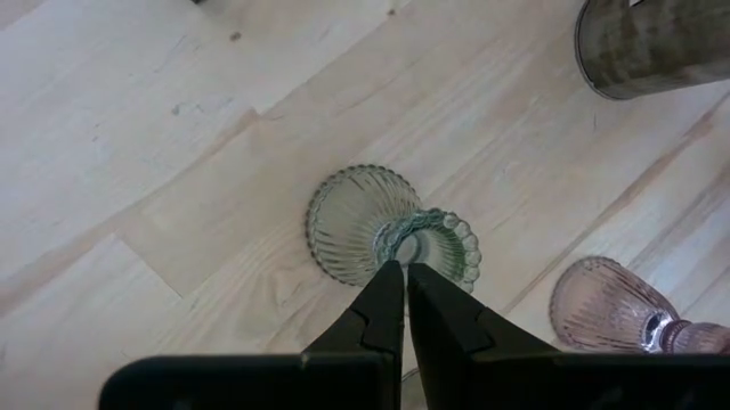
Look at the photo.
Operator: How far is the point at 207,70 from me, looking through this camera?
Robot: Roughly 181 mm.
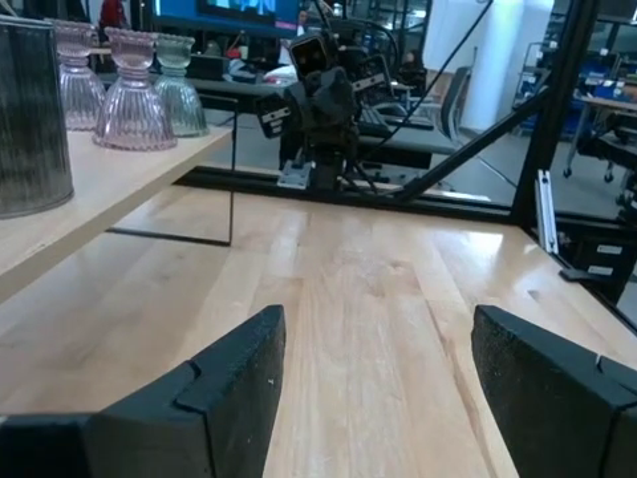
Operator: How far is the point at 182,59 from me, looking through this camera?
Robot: Roughly 432 mm.
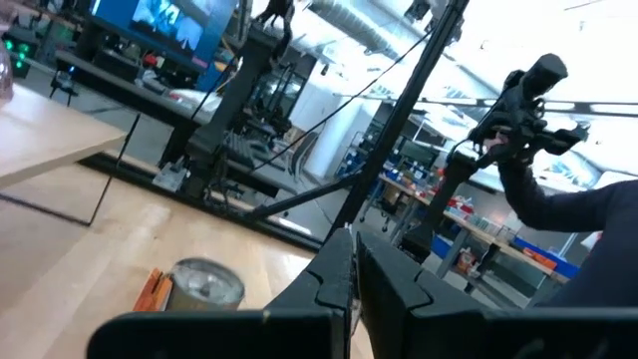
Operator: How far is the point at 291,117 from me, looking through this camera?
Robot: Roughly 4602 mm.
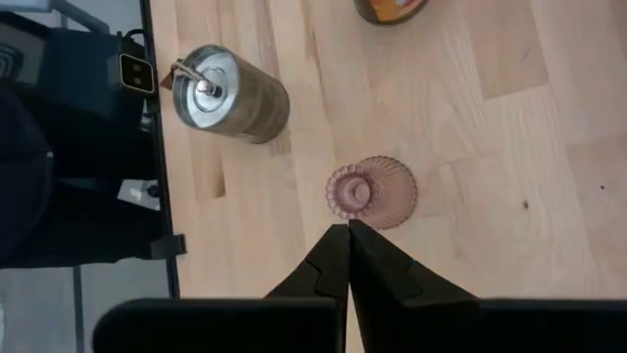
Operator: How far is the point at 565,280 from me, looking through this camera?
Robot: Roughly 239 mm.
